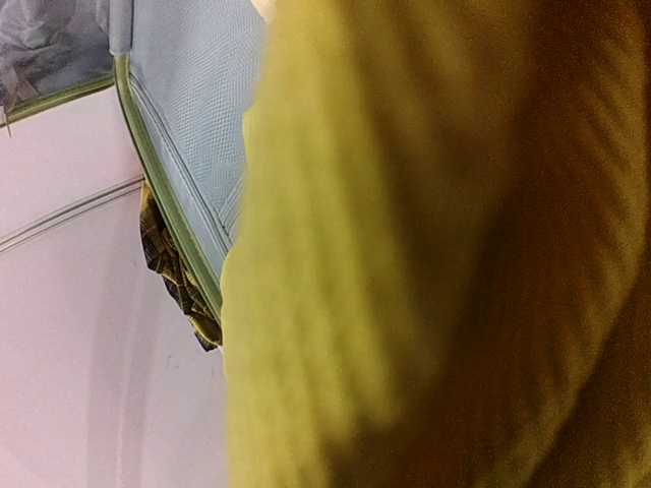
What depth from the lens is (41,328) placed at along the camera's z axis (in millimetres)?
611

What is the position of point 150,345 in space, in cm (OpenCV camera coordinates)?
(-42.1, 24.4, 72.6)

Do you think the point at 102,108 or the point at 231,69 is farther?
the point at 102,108

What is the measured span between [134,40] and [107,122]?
0.356 meters

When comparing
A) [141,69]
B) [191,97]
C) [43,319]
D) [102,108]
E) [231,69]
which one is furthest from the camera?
[43,319]

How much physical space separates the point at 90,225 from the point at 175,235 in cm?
58.5

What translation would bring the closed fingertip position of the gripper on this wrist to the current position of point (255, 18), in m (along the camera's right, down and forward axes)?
(-0.054, -0.215, 0.120)

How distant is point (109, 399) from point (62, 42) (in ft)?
2.381

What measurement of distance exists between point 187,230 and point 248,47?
0.214 metres

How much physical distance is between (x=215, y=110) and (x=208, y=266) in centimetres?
16.7

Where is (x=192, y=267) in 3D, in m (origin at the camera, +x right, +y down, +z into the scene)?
(-0.149, 0.028, 0.364)

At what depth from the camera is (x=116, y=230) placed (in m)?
0.777

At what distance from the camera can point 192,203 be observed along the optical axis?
0.355m

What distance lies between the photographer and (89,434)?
581 millimetres

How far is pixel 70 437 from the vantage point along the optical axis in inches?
21.91

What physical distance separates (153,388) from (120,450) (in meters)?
0.180

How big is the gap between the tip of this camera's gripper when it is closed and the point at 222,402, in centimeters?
75.4

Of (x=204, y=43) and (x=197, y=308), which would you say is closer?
(x=204, y=43)

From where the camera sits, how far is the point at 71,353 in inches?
24.82

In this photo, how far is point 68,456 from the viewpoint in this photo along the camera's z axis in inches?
21.03

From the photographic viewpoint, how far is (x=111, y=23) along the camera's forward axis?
0.284 metres

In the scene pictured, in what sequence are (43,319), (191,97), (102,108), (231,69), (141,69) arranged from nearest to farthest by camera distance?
(231,69), (191,97), (141,69), (102,108), (43,319)

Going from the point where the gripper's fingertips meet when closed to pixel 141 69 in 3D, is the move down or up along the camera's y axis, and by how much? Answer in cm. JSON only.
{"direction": "up", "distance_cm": 25.8}

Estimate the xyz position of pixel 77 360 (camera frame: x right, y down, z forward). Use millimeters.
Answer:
(-583, 276, 632)

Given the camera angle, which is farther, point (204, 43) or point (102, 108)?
point (102, 108)

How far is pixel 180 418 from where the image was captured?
69.3 centimetres
